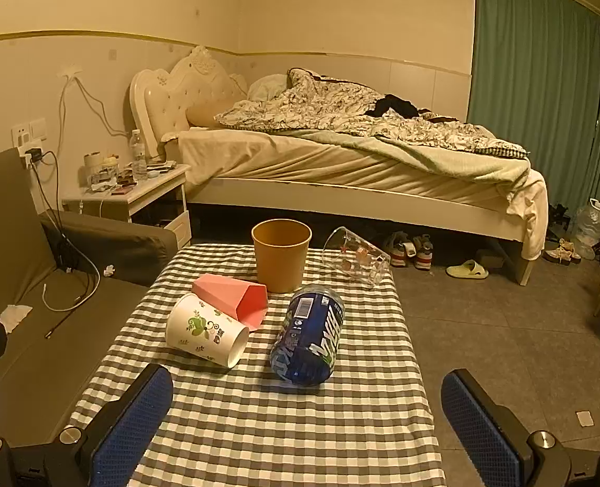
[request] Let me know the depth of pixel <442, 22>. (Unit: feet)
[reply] Approx. 7.0 feet
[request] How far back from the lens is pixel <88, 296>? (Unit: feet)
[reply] Approx. 2.5 feet
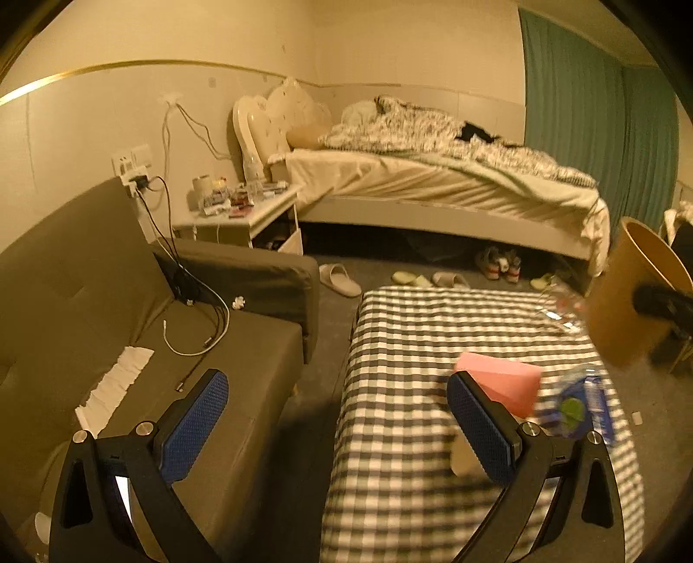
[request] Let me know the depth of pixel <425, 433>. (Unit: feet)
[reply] Approx. 0.8 feet
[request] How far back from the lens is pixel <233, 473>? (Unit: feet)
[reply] Approx. 1.2 feet
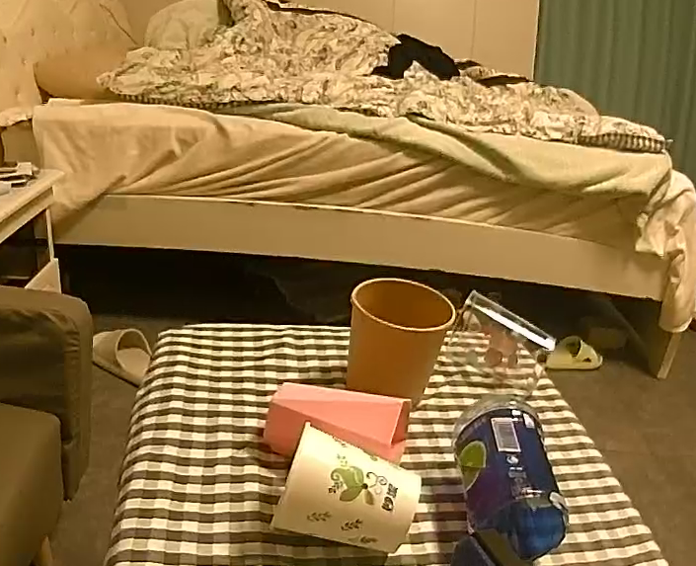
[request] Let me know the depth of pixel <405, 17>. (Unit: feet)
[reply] Approx. 8.9 feet
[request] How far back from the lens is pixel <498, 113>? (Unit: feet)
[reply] Approx. 5.1 feet
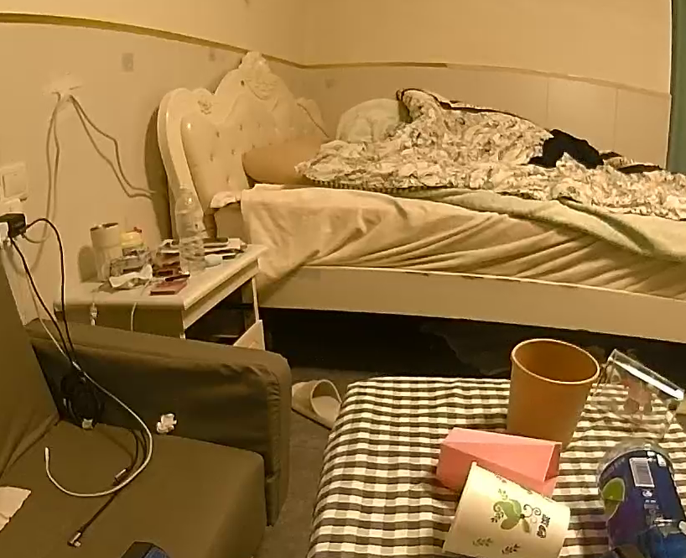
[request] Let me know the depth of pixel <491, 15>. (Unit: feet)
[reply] Approx. 8.3 feet
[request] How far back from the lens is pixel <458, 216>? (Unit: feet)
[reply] Approx. 4.7 feet
